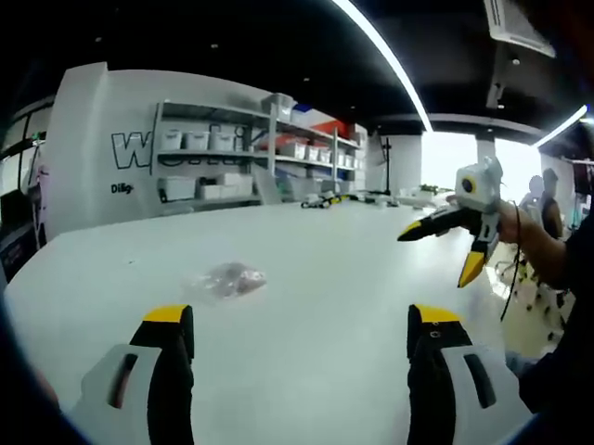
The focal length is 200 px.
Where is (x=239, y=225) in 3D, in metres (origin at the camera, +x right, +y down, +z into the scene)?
(-0.235, 0.008, 0.736)

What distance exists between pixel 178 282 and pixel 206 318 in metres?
0.122

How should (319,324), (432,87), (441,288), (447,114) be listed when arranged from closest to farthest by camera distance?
(319,324) → (441,288) → (432,87) → (447,114)

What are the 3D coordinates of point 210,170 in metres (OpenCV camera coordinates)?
(-1.338, -0.792, 2.619)

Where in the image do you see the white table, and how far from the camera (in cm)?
(316, 278), 34.5 cm

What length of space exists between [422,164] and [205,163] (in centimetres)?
577.1

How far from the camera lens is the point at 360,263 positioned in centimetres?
40.9

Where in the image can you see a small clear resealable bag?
[225,279]

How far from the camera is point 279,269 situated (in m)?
0.380

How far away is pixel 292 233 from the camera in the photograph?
2.134ft

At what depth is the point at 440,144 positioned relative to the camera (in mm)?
4477

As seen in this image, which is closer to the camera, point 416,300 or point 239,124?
point 416,300

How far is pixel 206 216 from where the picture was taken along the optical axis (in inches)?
36.09

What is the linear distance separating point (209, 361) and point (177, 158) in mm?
2813

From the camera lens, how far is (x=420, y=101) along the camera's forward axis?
8.815 ft

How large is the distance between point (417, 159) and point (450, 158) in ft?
3.713

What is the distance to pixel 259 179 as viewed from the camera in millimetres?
1814

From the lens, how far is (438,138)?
447.0 cm

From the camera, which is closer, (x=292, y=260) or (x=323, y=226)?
(x=292, y=260)
